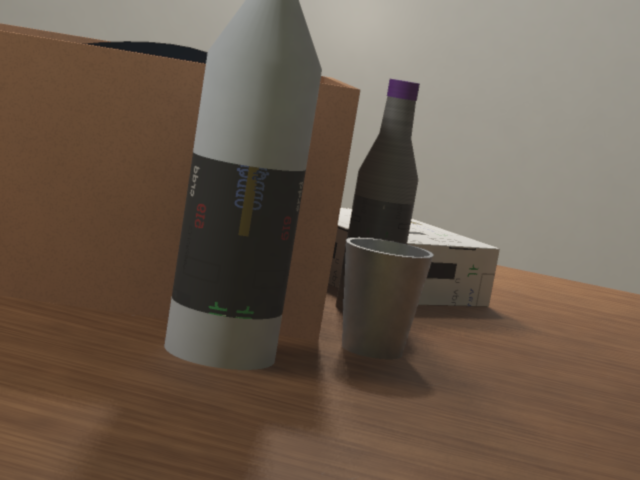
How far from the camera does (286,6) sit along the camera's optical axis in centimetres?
89.7

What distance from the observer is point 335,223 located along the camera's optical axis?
40.76 inches

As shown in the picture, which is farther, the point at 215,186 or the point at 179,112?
the point at 179,112

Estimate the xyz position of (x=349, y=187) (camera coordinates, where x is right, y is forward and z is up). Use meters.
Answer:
(0.111, 4.566, 0.198)

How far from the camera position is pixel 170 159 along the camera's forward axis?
3.334ft

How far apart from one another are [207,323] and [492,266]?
50.0cm

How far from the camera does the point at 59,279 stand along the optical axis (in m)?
1.03

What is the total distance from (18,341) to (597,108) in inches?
151.07

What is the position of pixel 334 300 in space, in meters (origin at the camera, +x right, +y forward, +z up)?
(0.015, 1.235, -0.062)

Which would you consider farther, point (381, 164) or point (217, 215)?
point (381, 164)

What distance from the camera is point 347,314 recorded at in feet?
3.38

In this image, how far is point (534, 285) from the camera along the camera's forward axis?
1534mm

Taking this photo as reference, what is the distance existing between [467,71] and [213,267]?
3.69 m

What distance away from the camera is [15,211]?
1.01 meters

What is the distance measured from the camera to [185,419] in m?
0.78

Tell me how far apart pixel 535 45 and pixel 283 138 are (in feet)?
12.18

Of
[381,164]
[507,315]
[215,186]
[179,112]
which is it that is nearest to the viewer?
[215,186]

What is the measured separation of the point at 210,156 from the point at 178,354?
15.4cm

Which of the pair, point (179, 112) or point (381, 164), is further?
point (381, 164)

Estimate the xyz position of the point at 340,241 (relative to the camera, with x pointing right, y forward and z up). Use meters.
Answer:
(0.022, 1.299, -0.002)

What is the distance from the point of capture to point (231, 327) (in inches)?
35.84

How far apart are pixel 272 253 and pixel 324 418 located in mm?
143

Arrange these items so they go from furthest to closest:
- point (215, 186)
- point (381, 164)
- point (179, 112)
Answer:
point (381, 164) → point (179, 112) → point (215, 186)
